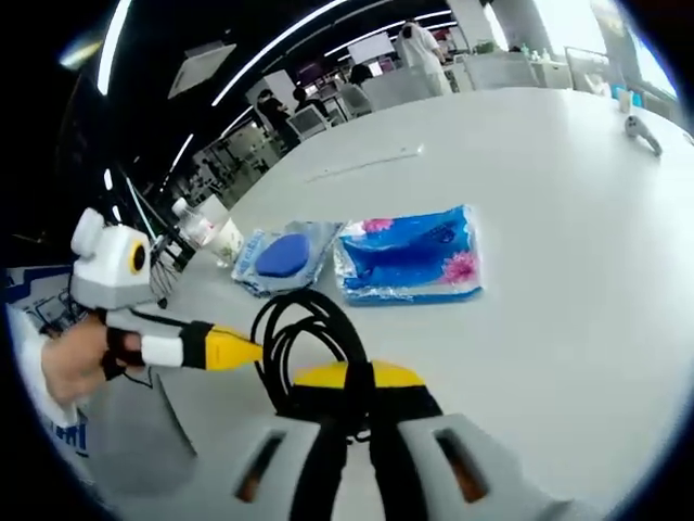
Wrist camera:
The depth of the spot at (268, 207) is 547 mm.
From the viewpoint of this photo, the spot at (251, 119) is 4193 mm away.
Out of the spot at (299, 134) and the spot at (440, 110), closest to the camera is the spot at (440, 110).
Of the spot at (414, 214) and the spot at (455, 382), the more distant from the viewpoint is the spot at (414, 214).
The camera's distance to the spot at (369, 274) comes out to 225 mm.
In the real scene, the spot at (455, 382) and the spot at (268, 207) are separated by 560 mm, point to point.
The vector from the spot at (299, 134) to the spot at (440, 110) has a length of 2587 mm.
